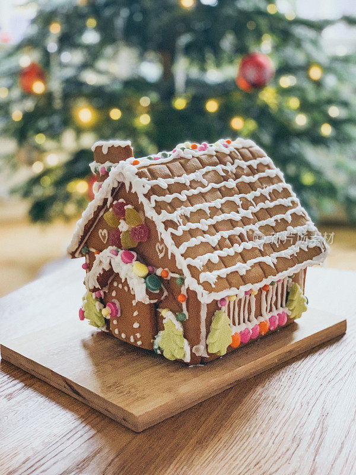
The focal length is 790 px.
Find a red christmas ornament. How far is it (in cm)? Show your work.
Location: (254, 72)
Edges: (240, 88), (268, 57)
Apparent size = √((268 − 240)² + (88 − 57)²) = 42 px
Physical size ≈ 6.4 cm
Depth = focal length × physical size / apparent size = 790 × 6.4 / 42 = 120.4 cm
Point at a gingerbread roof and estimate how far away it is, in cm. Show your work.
Location: (219, 215)
Edges: (111, 174), (324, 256)
Apparent size = √((324 − 111)² + (256 − 174)²) = 228 px
Physical size ≈ 19.3 cm
Depth = focal length × physical size / apparent size = 790 × 19.3 / 228 = 66.9 cm
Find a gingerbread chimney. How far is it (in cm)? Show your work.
Location: (109, 156)
Edges: (92, 171), (129, 140)
Apparent size = √((129 − 92)² + (171 − 140)²) = 48 px
Physical size ≈ 4.1 cm
Depth = focal length × physical size / apparent size = 790 × 4.1 / 48 = 67.5 cm
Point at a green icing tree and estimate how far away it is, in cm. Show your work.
Location: (219, 333)
Edges: (217, 354), (222, 310)
Apparent size = √((222 − 217)² + (354 − 310)²) = 44 px
Physical size ≈ 3.6 cm
Depth = focal length × physical size / apparent size = 790 × 3.6 / 44 = 64.6 cm
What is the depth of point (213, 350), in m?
0.642
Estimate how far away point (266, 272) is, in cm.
65.8
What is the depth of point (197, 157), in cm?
68.8
